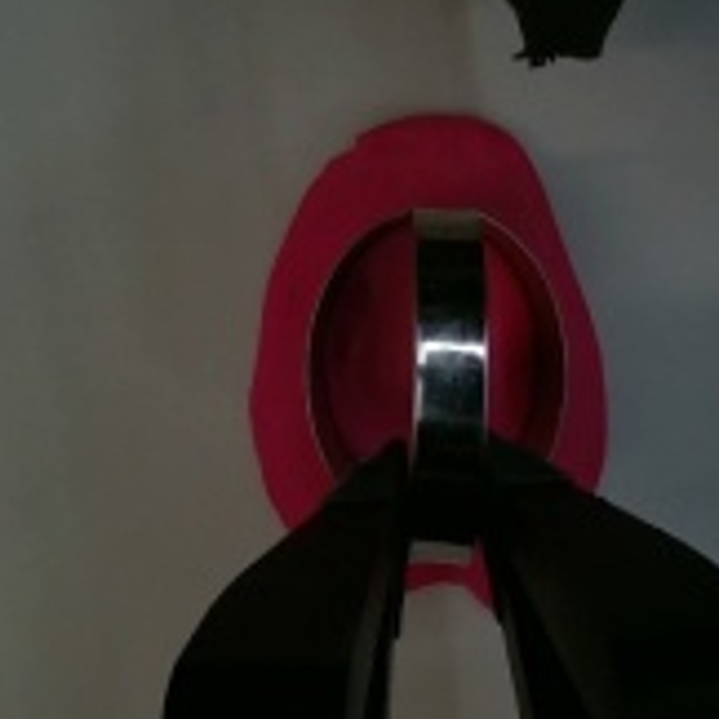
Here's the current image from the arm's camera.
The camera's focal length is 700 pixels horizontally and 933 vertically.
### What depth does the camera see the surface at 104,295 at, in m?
Approximately 0.177 metres.

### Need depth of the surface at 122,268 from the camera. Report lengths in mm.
Somewhere near 176 millimetres.

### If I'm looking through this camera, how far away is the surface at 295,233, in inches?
It's 6.7 inches away.

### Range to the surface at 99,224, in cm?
I'd say 17.6 centimetres.

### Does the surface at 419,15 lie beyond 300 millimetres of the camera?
No

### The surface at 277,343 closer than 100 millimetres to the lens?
No

